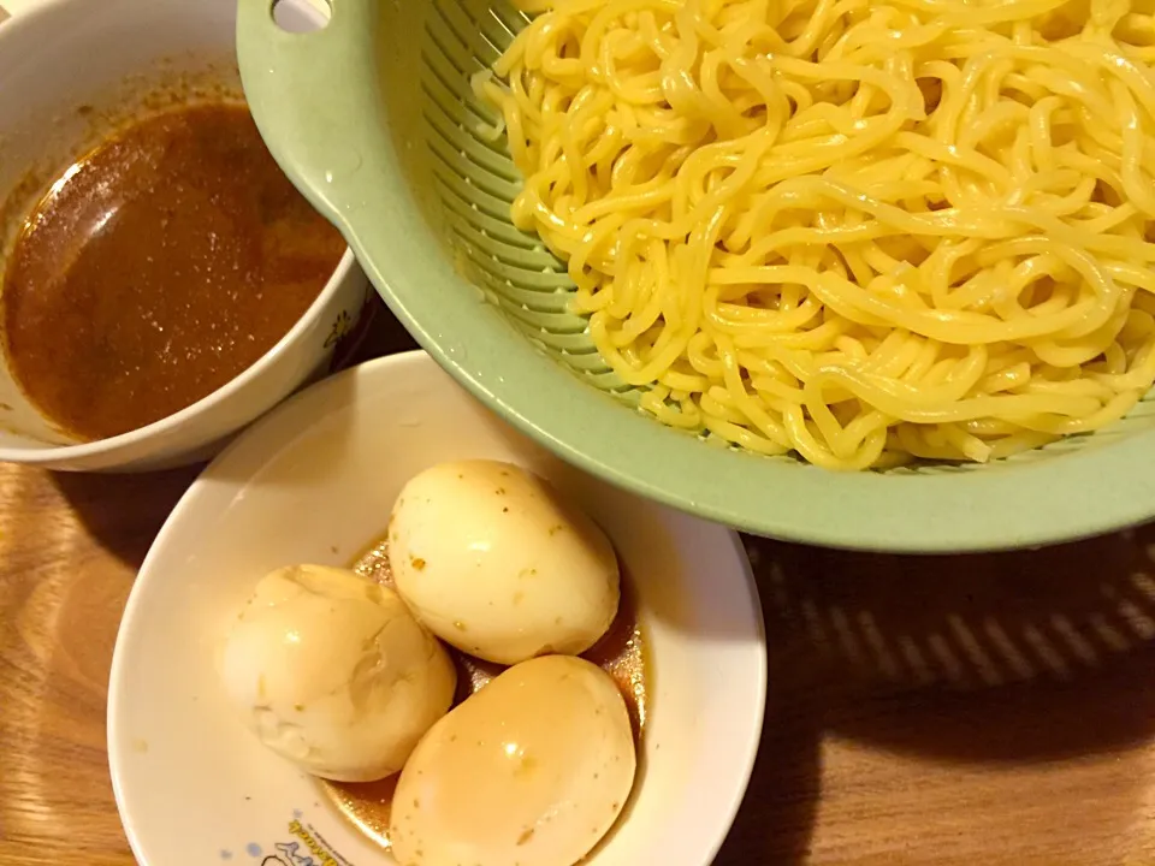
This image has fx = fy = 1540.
The estimated width of the peeled egg at <335, 674> is 44 mm.
The camera is separated from the peeled egg at <335, 674> by 339 mm.
